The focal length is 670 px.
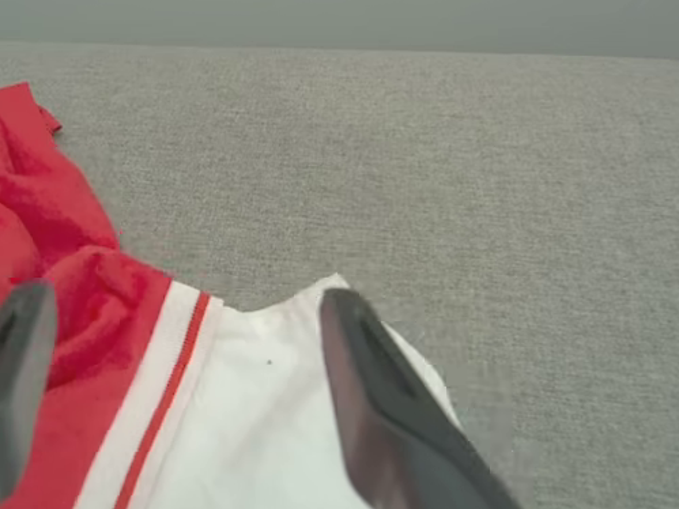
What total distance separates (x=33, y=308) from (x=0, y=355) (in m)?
0.011

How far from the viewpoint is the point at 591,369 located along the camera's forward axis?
0.229 m

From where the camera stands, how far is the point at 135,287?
21.2 cm

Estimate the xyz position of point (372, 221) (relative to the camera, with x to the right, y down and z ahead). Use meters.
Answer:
(0.011, -0.013, 0.268)

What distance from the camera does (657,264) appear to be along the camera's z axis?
26.6 centimetres

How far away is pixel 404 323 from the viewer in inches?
9.16

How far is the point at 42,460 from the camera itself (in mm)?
171

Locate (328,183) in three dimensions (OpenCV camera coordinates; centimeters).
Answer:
(-0.5, -2.9, 28.2)

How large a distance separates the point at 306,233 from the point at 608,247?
0.351 ft

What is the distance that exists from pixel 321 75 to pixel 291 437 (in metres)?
0.223

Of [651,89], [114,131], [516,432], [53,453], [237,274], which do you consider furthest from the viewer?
[651,89]

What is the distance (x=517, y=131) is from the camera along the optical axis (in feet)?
1.065

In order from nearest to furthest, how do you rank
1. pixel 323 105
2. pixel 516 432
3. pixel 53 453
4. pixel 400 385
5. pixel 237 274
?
1. pixel 400 385
2. pixel 53 453
3. pixel 516 432
4. pixel 237 274
5. pixel 323 105

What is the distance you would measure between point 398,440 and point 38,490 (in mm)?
125

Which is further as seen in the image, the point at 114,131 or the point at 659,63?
the point at 659,63

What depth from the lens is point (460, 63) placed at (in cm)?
39.0

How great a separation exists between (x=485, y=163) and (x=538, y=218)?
0.036 meters

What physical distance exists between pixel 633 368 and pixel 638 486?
1.59 inches

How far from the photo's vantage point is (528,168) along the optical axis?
303mm

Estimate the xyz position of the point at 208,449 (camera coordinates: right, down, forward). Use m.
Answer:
(-0.036, 0.055, 0.185)

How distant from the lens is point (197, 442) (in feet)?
0.612

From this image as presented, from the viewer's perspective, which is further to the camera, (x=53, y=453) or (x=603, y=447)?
(x=603, y=447)

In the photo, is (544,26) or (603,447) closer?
(603,447)
